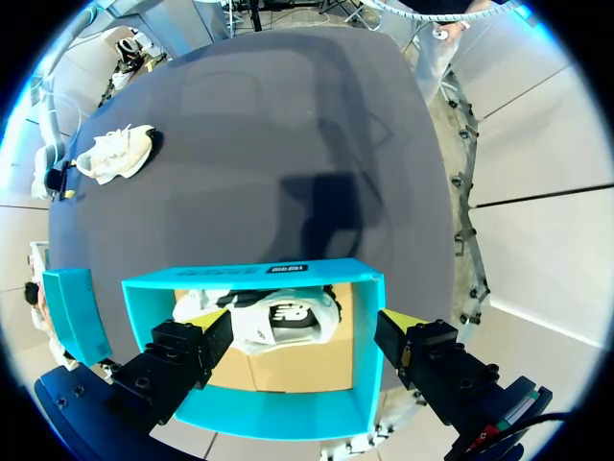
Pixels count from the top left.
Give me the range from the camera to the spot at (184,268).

around 13.1 in

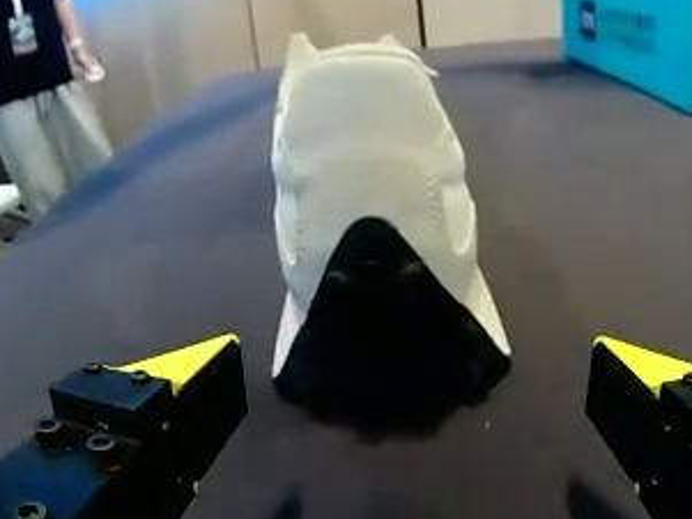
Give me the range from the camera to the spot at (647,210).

around 10.0 in

